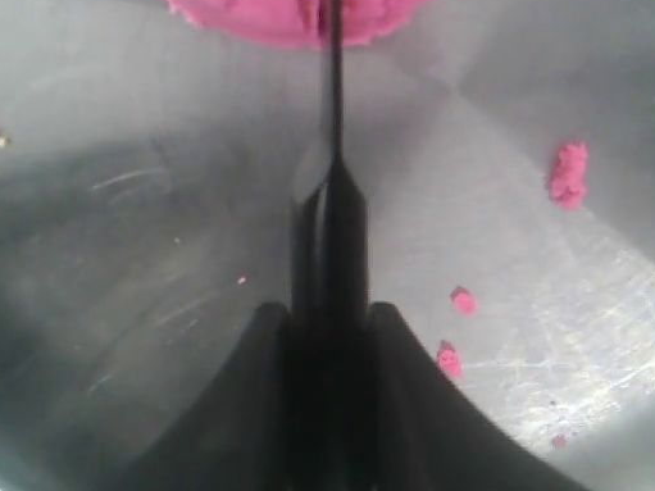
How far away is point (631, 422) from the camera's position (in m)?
0.171

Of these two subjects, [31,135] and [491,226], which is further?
[491,226]

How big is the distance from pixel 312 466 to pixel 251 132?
2.57 inches

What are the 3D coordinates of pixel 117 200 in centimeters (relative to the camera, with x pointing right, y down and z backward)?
(-4.4, -0.9, -13.1)

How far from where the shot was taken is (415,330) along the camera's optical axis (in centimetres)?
15.4

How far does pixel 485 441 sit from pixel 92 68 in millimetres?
96

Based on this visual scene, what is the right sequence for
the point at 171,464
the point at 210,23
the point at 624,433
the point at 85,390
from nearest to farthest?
the point at 171,464 < the point at 210,23 < the point at 85,390 < the point at 624,433

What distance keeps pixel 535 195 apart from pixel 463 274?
2.4 cm

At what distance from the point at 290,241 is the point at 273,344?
38 mm

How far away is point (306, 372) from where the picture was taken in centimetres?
11.0

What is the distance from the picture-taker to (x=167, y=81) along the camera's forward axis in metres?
0.123

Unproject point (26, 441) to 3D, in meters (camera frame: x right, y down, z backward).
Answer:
(-0.065, 0.042, -0.140)

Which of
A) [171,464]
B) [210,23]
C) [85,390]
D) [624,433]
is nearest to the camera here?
[171,464]

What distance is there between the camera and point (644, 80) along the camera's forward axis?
137 mm

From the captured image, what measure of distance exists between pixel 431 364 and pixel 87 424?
8.4 centimetres

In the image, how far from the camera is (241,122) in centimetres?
12.8

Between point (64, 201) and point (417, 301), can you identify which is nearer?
point (64, 201)

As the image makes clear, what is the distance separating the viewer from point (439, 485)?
0.074 metres

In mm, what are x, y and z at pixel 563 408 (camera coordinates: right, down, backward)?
(61, 42, -168)

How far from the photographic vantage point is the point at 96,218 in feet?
0.432

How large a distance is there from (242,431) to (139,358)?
0.065m

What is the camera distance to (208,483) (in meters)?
0.076
